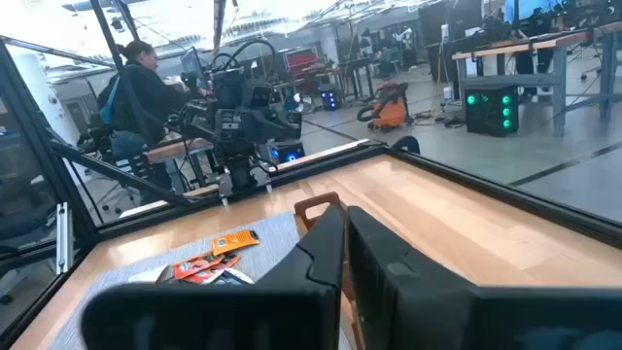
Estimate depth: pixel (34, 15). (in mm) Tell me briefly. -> I'd say 3077 mm.
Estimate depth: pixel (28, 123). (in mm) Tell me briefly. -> I'd say 588 mm.
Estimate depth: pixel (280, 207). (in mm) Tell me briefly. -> I'd say 645 mm.
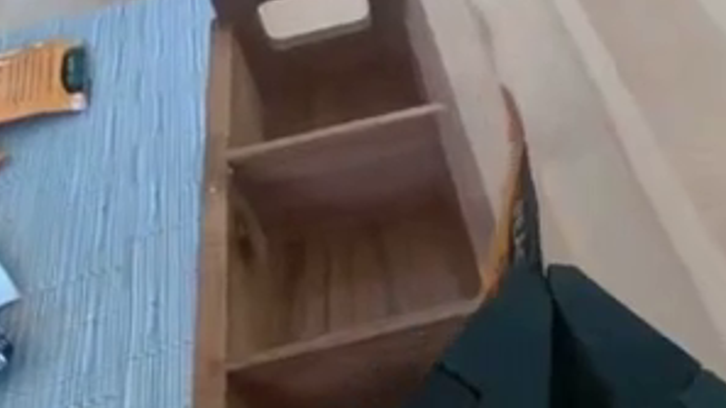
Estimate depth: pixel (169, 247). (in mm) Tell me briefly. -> I'd say 295 mm.
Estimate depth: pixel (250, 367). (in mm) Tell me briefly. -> I'd say 193 mm.
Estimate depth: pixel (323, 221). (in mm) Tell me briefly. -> I'd say 268 mm.
